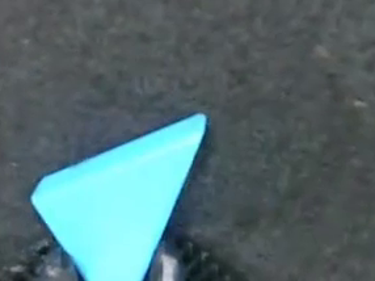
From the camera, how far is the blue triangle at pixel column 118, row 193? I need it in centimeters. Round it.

11 centimeters

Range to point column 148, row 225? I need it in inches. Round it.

4 inches

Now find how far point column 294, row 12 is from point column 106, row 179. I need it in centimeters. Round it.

4 centimeters

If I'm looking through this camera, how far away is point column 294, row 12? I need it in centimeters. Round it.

9 centimeters

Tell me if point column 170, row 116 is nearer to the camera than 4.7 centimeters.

No

